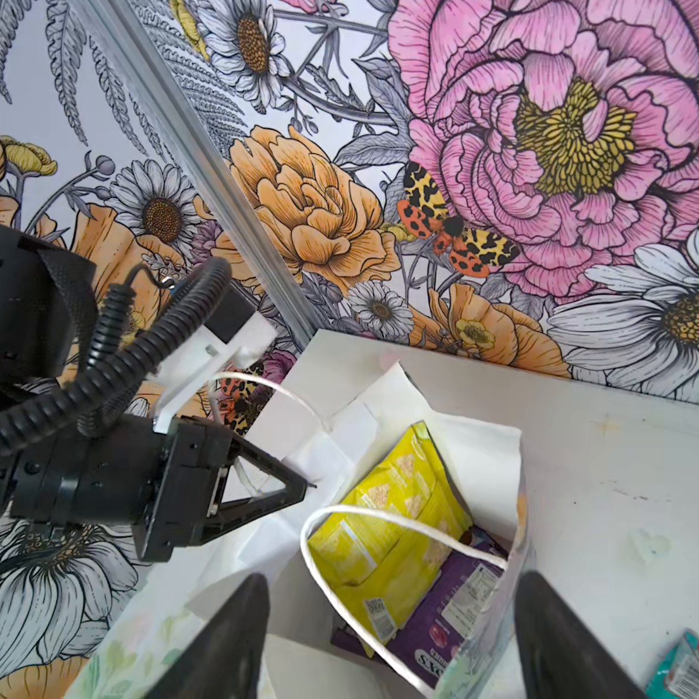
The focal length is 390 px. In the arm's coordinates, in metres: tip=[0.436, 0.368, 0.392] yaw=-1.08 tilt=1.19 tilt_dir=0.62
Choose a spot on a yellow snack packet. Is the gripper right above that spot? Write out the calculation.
Yellow snack packet: at (407, 483)
Spot straight below the gripper: (518, 690)
Error right in the image ≈ -0.054 m
Error up in the image ≈ 0.120 m
Image right, in the arm's axes = (cos(yaw), sin(yaw)) = (cos(-1.08), sin(-1.08)) = (0.471, -0.882)
Image up, in the arm's axes = (-sin(yaw), cos(yaw)) = (0.882, 0.471)
Move = error right · image right + error up · image up = -0.054 · (0.471, -0.882) + 0.120 · (0.882, 0.471) = (0.080, 0.104) m
Goal = tip + move = (0.436, 0.368) + (0.080, 0.104) = (0.516, 0.472) m
Distance to move = √(0.080² + 0.104²) = 0.131 m
Lined up (within 0.02 m)? 0.131 ≥ 0.02, so no
